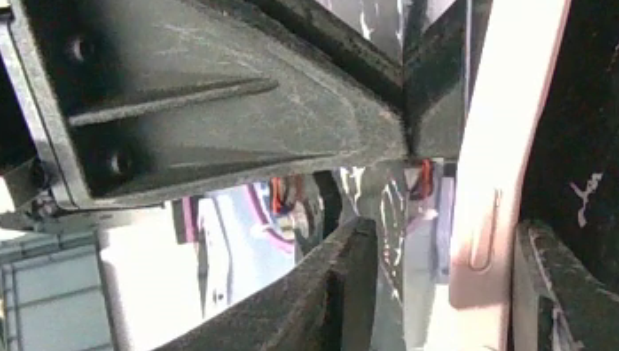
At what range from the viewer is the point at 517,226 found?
13.4 centimetres

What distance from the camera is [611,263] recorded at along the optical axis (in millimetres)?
153

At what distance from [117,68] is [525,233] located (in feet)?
0.371

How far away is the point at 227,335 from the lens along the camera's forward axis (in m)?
0.092

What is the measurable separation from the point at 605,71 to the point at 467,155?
0.036 meters

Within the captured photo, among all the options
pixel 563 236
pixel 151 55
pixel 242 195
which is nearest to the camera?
pixel 563 236

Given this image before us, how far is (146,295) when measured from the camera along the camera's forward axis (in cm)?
263.3

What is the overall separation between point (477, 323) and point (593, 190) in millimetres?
39

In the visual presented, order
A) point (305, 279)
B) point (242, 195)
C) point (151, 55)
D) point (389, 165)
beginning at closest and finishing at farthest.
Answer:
1. point (305, 279)
2. point (151, 55)
3. point (389, 165)
4. point (242, 195)

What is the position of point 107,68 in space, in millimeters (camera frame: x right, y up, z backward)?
(-47, 26, -199)

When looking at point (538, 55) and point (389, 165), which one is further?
point (389, 165)

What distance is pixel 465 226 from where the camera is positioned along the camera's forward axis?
0.137m

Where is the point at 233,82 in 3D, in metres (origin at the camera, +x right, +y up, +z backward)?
(-0.017, 0.022, -0.192)

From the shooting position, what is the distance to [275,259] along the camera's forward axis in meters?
0.547

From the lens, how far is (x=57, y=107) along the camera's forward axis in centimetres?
19.2

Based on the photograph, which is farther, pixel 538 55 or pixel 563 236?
pixel 563 236

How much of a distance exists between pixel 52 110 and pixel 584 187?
0.402ft

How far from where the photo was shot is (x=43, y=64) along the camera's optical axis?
188mm

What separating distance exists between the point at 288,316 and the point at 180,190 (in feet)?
0.358

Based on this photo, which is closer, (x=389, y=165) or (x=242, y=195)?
(x=389, y=165)

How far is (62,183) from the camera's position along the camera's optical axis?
0.202 metres

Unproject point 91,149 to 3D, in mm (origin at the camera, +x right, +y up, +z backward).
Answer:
(-51, 6, -200)

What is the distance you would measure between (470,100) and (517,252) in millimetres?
28
